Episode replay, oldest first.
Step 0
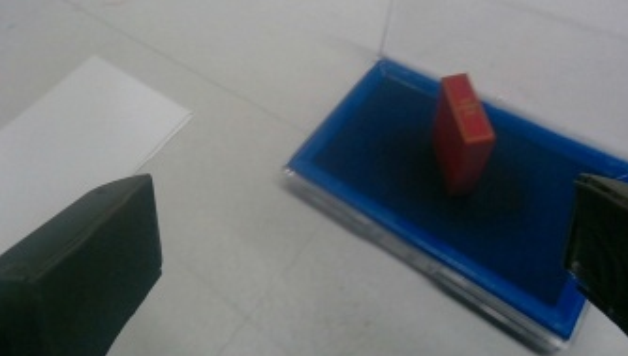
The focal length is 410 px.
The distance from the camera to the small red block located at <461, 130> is 0.144 m.
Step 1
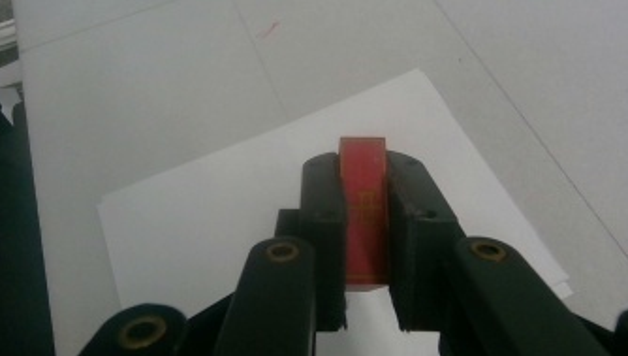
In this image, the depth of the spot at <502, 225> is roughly 0.152 m.
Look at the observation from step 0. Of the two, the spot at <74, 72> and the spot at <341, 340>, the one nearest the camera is the spot at <341, 340>.
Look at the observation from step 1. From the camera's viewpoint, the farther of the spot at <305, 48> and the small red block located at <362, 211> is the spot at <305, 48>.
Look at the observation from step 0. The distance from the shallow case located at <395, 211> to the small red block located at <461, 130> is 0.049 m.
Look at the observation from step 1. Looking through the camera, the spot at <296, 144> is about 0.171 m away.
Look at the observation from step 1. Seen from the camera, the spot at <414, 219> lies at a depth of 0.075 m.
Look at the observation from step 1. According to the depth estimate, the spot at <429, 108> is 0.174 m from the camera.
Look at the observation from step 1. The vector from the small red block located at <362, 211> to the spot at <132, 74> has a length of 0.148 m.
